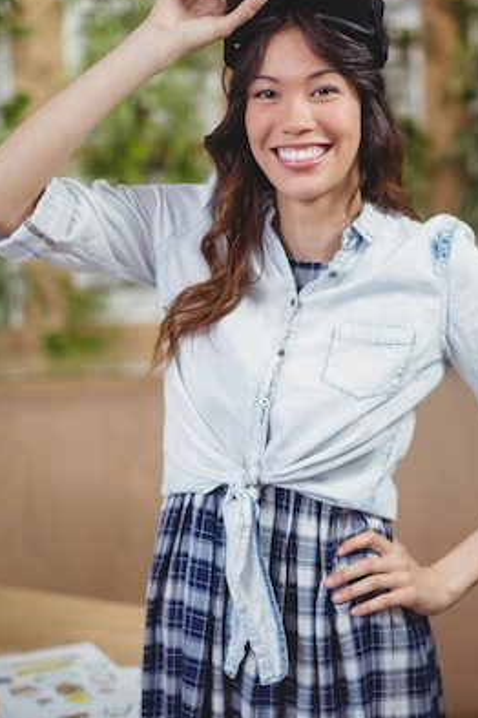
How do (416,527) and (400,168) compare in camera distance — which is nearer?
(400,168)

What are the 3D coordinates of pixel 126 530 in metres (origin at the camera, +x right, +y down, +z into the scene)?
(-0.31, 0.47, 3.51)

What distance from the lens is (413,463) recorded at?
3.53m

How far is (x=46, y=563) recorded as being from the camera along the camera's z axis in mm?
3497

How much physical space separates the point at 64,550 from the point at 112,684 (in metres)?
1.41

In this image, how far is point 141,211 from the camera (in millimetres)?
1702

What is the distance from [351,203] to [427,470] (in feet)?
6.56

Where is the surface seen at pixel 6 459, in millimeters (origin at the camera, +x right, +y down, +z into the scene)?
(-630, 271, 3462)

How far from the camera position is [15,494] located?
11.4 ft

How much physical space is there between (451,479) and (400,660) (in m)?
2.01

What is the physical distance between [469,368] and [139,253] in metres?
0.47

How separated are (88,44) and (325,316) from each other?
2.53 m

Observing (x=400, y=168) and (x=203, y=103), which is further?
(x=203, y=103)

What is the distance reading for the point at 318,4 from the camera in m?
1.53

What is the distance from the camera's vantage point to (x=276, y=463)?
155 cm

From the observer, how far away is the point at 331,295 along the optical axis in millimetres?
1576

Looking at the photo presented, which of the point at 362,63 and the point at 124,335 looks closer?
the point at 362,63

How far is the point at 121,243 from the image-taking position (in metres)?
1.69

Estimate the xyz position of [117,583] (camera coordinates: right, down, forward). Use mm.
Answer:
(-334, 619, 3529)

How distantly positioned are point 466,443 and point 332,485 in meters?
2.06

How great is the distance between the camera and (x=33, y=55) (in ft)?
12.9
